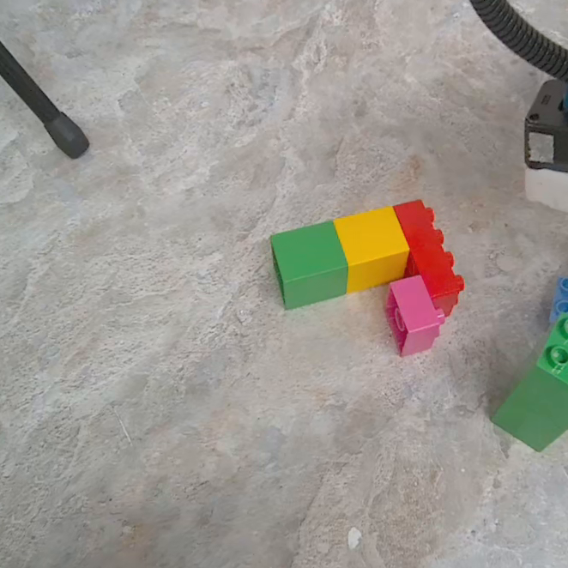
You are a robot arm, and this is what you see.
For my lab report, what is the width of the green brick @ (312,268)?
3.9cm.
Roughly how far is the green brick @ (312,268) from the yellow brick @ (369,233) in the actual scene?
4.0cm.
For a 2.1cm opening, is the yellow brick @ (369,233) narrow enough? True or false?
False.
